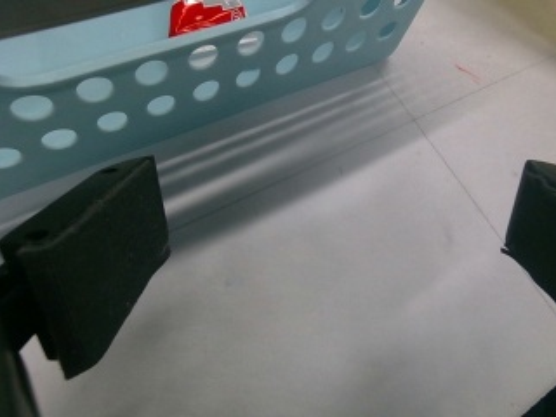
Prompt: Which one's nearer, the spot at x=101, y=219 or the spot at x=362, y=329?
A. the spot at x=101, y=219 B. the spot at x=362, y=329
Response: A

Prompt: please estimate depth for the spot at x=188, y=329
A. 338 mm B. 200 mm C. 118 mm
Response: C

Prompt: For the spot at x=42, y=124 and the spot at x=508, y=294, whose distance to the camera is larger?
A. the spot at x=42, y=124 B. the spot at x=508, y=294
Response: B

